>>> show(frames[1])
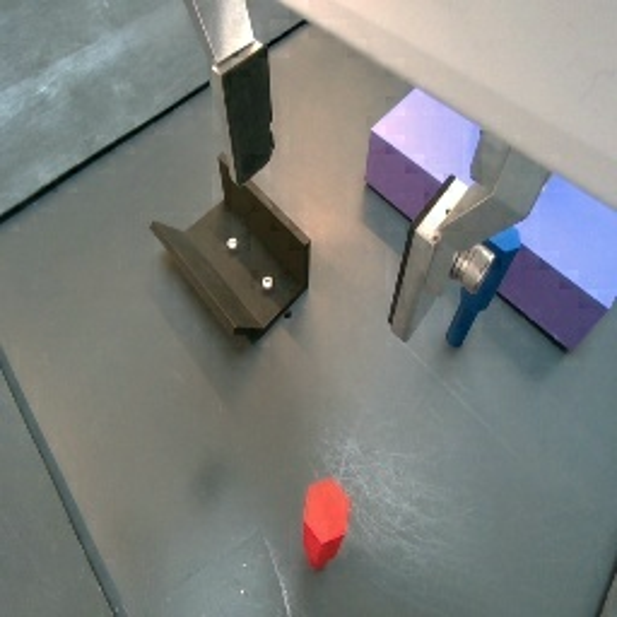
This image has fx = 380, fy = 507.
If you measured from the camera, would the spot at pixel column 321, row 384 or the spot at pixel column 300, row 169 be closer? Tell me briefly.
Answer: Should be the spot at pixel column 321, row 384.
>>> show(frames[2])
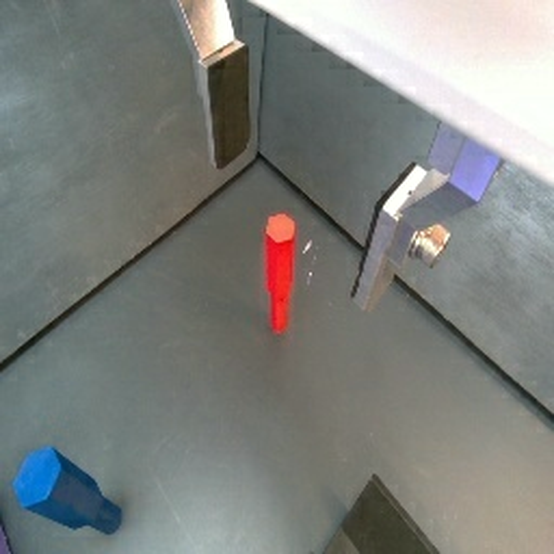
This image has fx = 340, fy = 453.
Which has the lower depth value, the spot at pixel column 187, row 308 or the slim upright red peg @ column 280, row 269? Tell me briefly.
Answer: The slim upright red peg @ column 280, row 269.
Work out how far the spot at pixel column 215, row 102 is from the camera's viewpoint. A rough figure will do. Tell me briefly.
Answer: Estimated at 144 mm.
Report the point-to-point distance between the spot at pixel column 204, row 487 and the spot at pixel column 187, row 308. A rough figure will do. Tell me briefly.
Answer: Somewhere around 129 mm.
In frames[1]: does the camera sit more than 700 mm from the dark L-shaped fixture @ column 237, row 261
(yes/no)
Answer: No.
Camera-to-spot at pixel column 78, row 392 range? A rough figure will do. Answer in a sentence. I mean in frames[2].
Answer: It's about 296 mm away.
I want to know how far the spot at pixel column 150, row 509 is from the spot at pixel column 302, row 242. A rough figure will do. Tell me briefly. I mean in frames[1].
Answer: Roughly 192 mm in a straight line.
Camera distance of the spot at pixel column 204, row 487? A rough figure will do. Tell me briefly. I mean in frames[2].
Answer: About 261 mm.
